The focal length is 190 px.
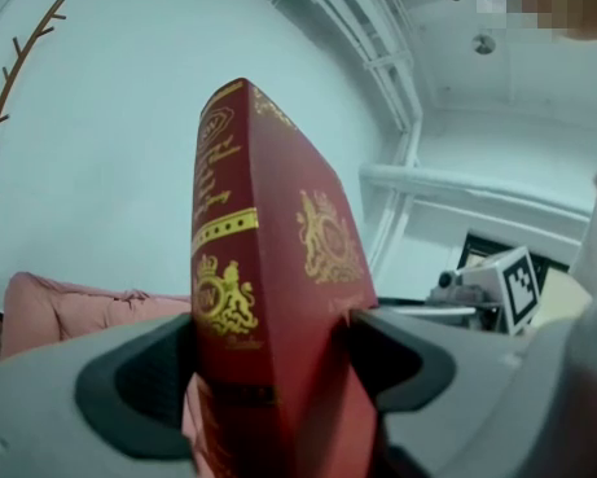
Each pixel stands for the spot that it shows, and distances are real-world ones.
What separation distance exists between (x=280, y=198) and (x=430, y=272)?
2246 mm

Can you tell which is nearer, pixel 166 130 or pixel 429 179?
pixel 166 130

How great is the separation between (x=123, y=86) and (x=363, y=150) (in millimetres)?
2080

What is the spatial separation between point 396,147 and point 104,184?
269.5 centimetres

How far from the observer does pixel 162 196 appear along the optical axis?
83.0cm

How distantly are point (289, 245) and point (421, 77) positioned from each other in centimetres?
248.2

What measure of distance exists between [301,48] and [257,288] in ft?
5.688

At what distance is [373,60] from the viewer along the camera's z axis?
1.193 metres

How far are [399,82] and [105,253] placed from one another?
2.533 m

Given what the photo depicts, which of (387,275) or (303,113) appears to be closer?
(303,113)

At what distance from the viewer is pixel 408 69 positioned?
1233mm

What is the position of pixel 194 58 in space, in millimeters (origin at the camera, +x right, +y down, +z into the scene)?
(-508, -944, 677)

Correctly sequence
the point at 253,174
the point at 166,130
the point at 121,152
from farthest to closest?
the point at 166,130, the point at 121,152, the point at 253,174

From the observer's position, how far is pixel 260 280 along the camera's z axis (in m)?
0.069

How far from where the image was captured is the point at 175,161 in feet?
2.684

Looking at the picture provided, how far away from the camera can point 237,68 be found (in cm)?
84.8

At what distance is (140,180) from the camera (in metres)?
0.727

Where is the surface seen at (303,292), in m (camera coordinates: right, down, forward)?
(0.003, 0.023, 0.086)

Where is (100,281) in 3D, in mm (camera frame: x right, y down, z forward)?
(-1014, 257, 703)

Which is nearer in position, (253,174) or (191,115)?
(253,174)

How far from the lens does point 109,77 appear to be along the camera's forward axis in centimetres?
44.4

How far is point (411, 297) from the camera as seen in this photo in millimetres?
1905

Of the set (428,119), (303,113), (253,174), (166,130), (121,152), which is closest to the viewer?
(253,174)
